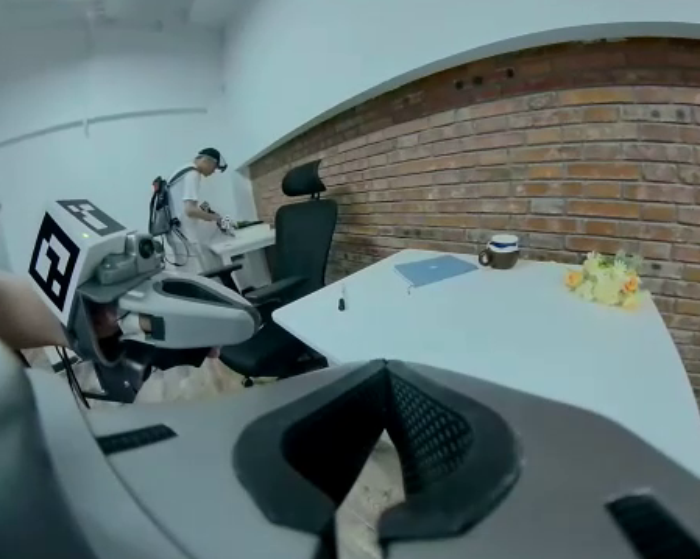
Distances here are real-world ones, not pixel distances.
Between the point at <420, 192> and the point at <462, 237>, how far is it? Roughly 0.27 meters.
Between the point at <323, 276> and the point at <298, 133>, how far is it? Roughly 0.99 meters.
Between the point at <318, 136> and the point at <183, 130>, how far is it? Roughly 1.79 meters.
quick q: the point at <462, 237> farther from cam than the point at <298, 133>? No.
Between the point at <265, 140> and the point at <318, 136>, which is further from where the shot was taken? The point at <265, 140>.
